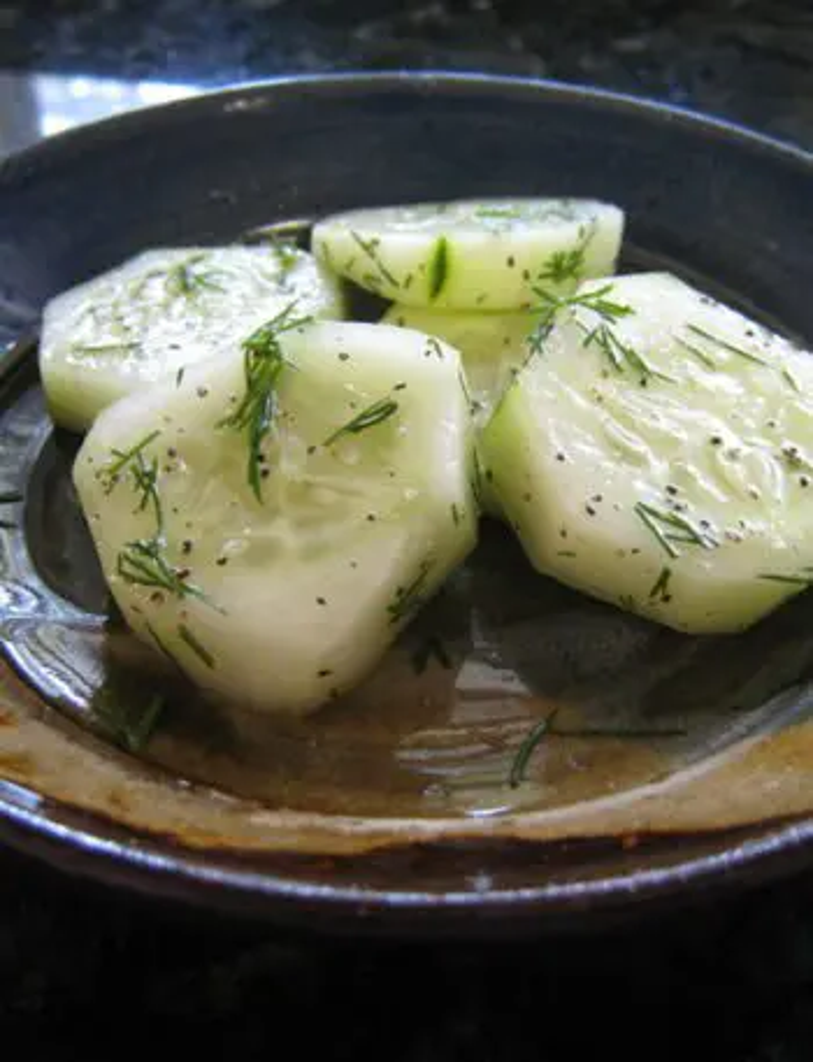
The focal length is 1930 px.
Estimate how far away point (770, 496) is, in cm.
22.4
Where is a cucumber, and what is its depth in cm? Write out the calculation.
Pixel: (284, 507)
Edges: (131, 623), (456, 368)
Apparent size = sqrt((456 - 131)^2 + (623 - 368)^2) = 413 px
True size ≈ 4.7 cm
Depth = focal length * true size / apparent size = 1930 * 4.7 / 413 = 22.0 cm
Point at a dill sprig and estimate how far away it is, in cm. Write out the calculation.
Pixel: (261, 389)
Edges: (256, 498), (289, 303)
Apparent size = sqrt((289 - 256)^2 + (498 - 303)^2) = 198 px
True size ≈ 2.2 cm
Depth = focal length * true size / apparent size = 1930 * 2.2 / 198 = 21.4 cm
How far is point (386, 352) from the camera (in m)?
0.221
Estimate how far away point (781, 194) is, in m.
0.280
